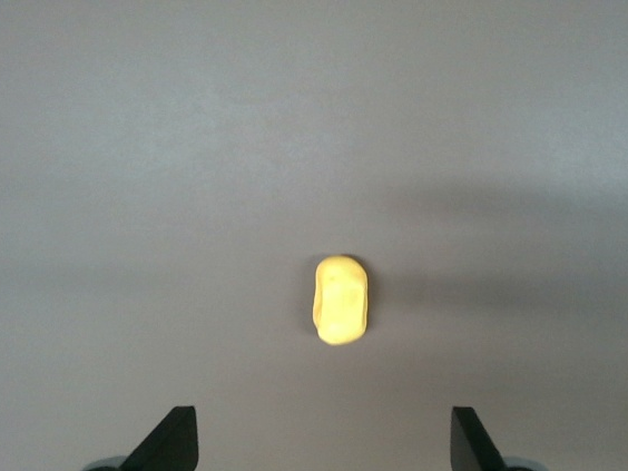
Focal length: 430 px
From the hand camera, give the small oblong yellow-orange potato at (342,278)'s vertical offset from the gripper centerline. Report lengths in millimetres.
Up 33 mm
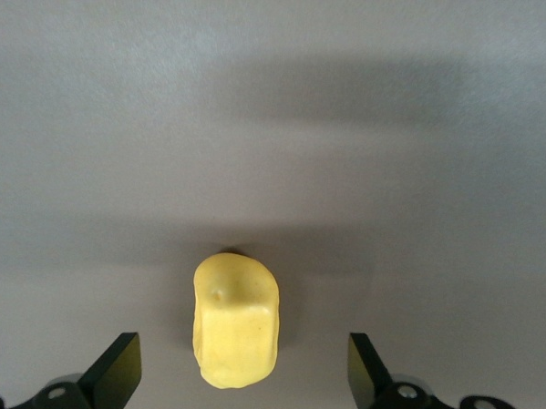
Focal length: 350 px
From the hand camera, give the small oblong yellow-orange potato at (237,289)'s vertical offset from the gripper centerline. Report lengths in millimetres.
Up 25 mm
